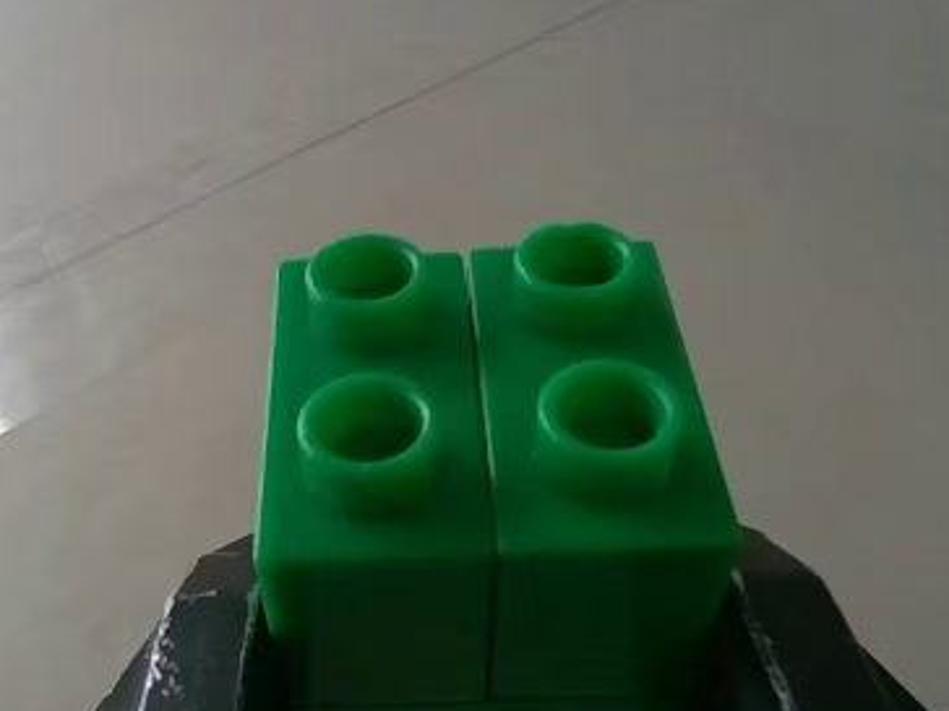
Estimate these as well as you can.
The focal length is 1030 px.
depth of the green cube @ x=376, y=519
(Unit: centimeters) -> About 7.1 centimeters from the camera.
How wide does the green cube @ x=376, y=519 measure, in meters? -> Around 0.016 meters across.
